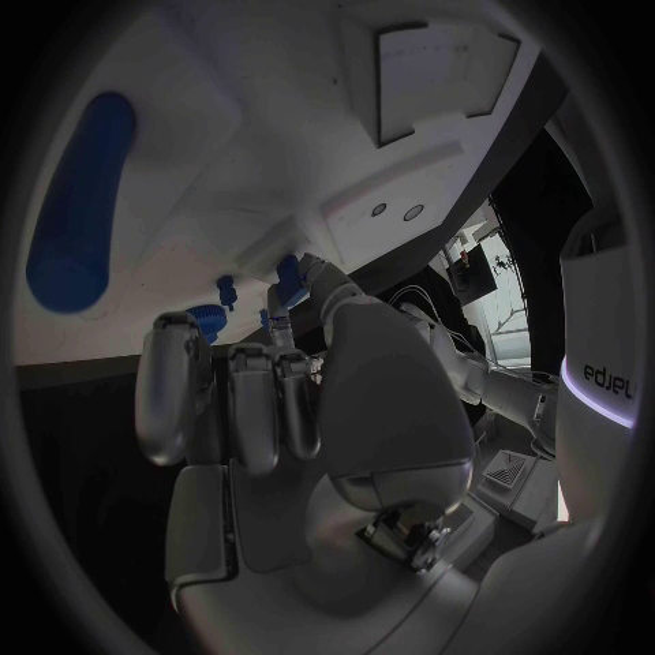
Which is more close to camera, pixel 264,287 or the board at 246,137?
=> The board at 246,137.
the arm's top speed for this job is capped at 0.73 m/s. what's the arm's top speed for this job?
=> the arm's top speed is 0.73 m/s.
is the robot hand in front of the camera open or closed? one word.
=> open
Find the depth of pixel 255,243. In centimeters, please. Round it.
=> 11 cm.
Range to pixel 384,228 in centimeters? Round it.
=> 16 cm.
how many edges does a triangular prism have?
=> a triangular prism has nine edges.
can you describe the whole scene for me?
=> it's a dim, tilted fisheye view from a robot's wrist, with a grey robotic hand in the foreground. a white table with several blue parts and a white open box is above it, and another robot arm is working near the blue parts. a white robot body with a glowing purple ring is on the right.
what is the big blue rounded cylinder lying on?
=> it's lying on the white tabletop.
